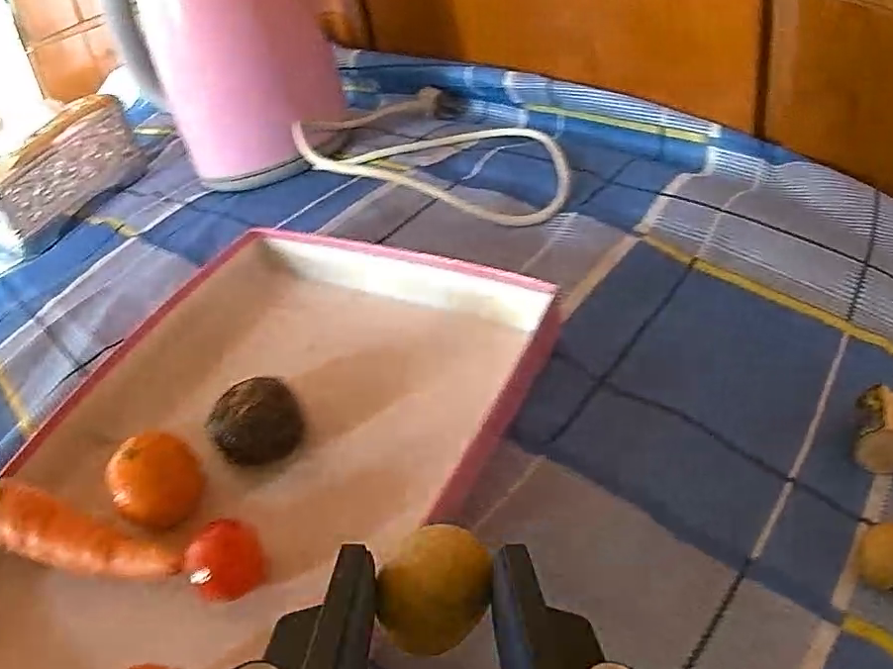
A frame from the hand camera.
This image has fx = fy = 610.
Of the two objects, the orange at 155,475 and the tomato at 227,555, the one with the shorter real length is the tomato.
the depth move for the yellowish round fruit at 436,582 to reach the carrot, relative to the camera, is farther
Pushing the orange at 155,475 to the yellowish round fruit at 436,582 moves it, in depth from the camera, closer
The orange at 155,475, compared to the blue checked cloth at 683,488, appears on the left side in the image.
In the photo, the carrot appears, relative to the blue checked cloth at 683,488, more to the left.
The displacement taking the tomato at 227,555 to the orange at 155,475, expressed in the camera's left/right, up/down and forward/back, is 3.7 centimetres to the left, 2.5 centimetres up and 2.1 centimetres forward.
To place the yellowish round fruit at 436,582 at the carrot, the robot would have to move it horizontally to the left in the image.
